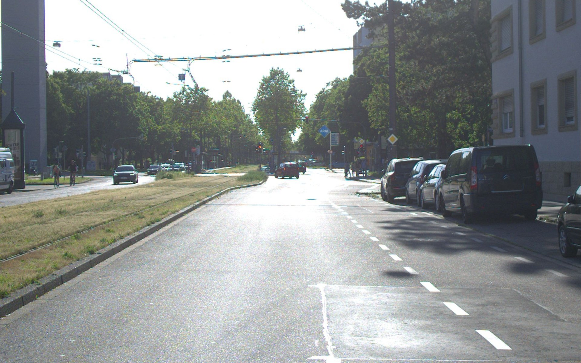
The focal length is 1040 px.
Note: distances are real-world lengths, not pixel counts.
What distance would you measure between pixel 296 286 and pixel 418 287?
5.18ft

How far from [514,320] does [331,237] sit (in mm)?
10894

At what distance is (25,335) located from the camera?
9411 millimetres

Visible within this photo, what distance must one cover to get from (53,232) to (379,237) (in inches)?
261

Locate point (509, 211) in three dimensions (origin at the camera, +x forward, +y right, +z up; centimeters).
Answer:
(2512, 536, -82)

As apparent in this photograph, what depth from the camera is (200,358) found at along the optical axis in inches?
327

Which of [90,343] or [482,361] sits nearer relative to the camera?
[482,361]

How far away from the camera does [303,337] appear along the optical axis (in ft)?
30.8

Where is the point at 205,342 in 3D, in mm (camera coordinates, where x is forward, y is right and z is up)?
(9086, -724, -1435)

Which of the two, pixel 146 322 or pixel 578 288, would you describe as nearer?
pixel 146 322

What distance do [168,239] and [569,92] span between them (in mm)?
16570

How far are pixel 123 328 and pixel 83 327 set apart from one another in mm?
380

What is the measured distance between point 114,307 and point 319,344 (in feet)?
9.74

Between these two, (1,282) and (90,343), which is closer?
(90,343)

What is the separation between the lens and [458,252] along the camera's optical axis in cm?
1868

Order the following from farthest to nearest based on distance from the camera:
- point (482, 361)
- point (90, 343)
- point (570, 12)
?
1. point (570, 12)
2. point (90, 343)
3. point (482, 361)

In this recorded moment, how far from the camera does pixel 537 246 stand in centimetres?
1969

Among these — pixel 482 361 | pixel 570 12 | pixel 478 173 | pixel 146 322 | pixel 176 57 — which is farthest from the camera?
pixel 176 57

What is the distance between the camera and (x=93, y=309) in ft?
36.2

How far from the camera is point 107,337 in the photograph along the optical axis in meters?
9.27

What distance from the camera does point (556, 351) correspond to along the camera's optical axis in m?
8.89

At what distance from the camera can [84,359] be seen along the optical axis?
8329mm

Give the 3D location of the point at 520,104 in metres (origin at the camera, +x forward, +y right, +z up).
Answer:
(40.01, 8.93, 2.81)
